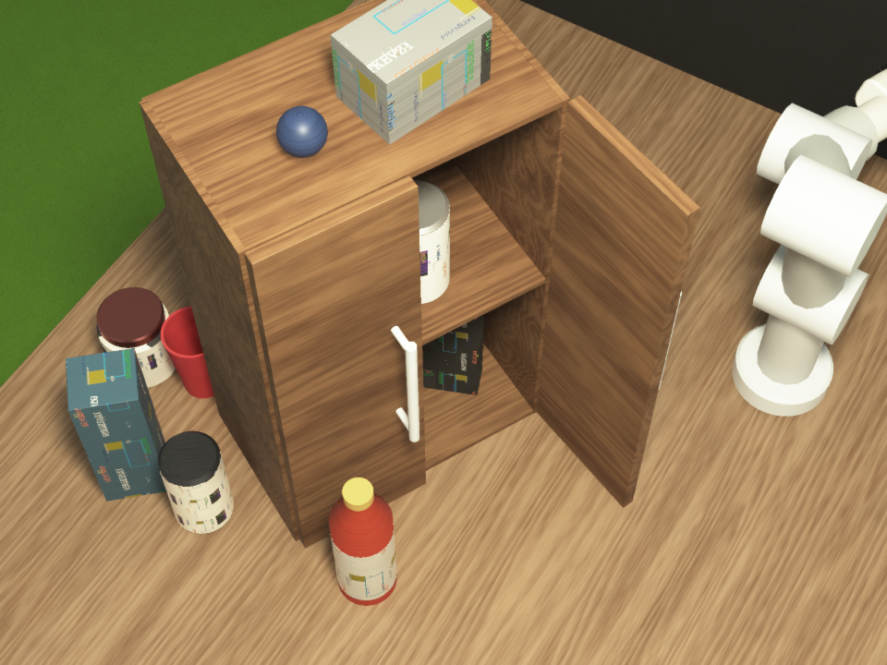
farther from camera (the box at (410, 61) vs the jar at (136, 330)): the jar
range to the bottle at (363, 544): 1.5 metres
pixel (501, 331) camera range: 1.7 metres
lens-to-pixel (809, 356) distance: 1.7 metres
distance pixel (885, 51) to the bottle at (363, 544): 0.9 metres
depth gap pixel (151, 305) vs pixel (342, 395): 0.3 metres
pixel (189, 275) depth value: 1.5 metres
shallower of pixel (885, 51) and pixel (402, 11): pixel (402, 11)
